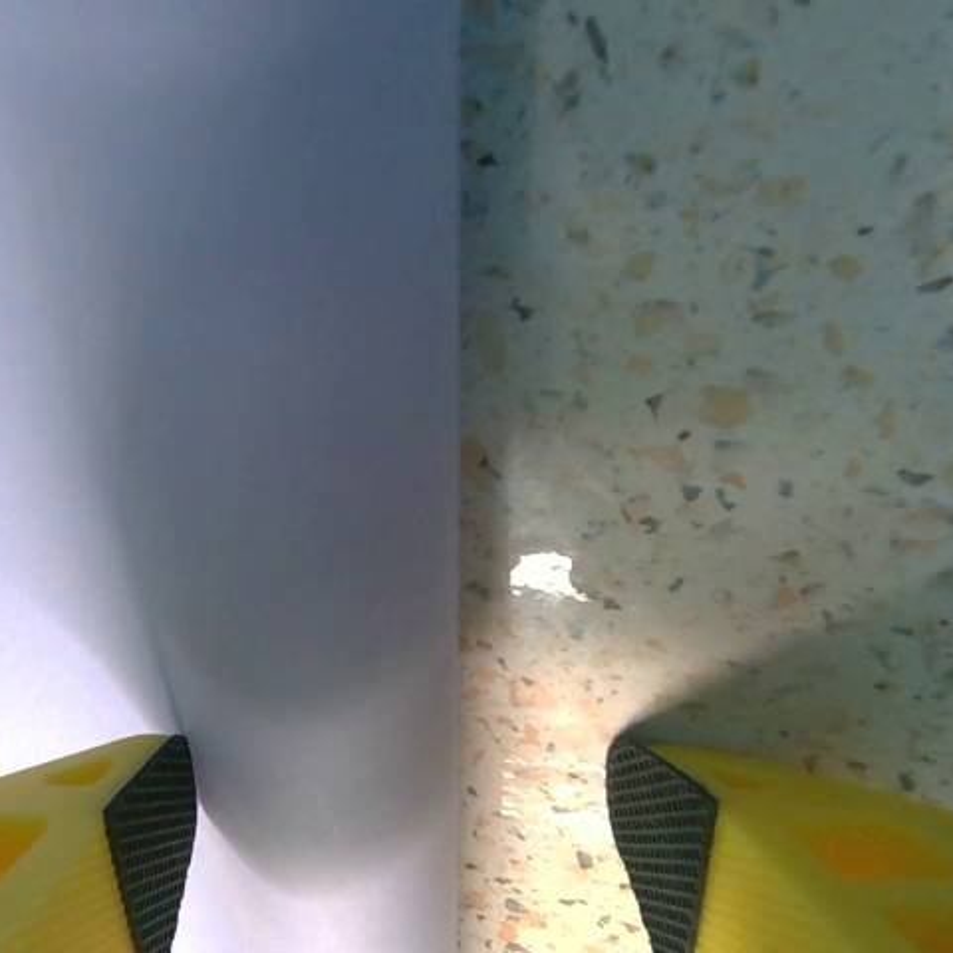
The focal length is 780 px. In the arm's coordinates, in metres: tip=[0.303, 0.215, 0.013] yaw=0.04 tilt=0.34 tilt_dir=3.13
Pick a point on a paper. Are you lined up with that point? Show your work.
Paper: pixel (159, 398)
Where the gripper would land: (420, 752)
Error right in the image ~ -0.029 m
Error up in the image ~ 0.043 m
Image right, in the arm's axes = (cos(yaw), sin(yaw)) = (cos(0.04), sin(0.04)) = (0.999, 0.040)
Image up, in the arm's axes = (-sin(yaw), cos(yaw)) = (-0.040, 0.999)
Move = error right * image right + error up * image up = -0.029 * (0.999, 0.040) + 0.043 * (-0.040, 0.999) = (-0.031, 0.042) m
Goal = tip + move = (0.303, 0.215) + (-0.031, 0.042) = (0.272, 0.257) m
Length of the move = sqrt((-0.031)**2 + 0.042**2) = 0.052 m
Lined up (within 0.02 m)? 0.052 >= 0.02, so no
